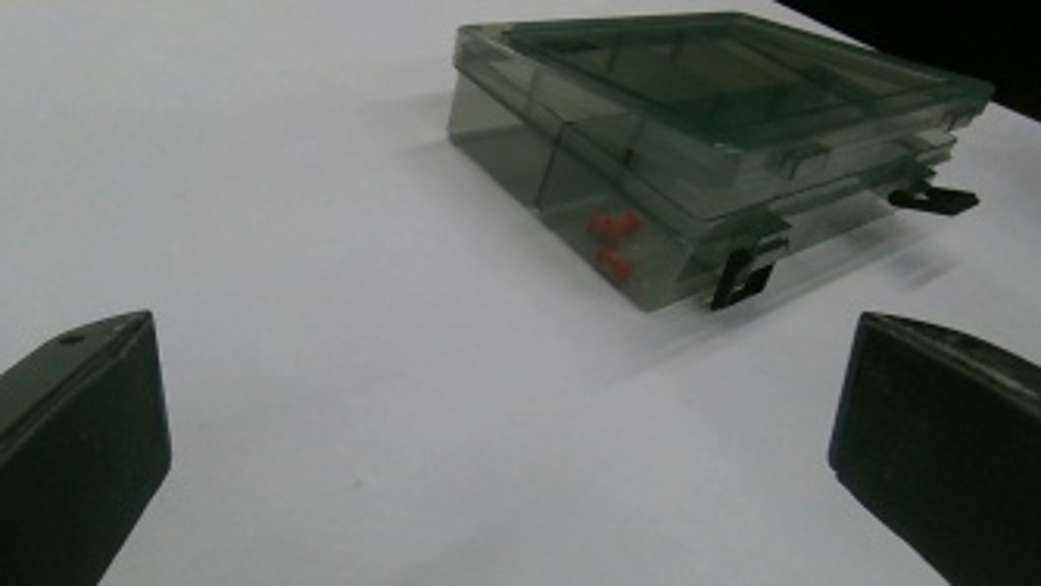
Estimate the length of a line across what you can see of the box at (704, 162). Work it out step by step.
Real size ≈ 21.6 cm
Edge pixels: (475, 162), (939, 162)
Size in pixels = 939 - 475 = 464 px
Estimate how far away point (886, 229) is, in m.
0.327
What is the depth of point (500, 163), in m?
0.282
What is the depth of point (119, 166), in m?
0.247
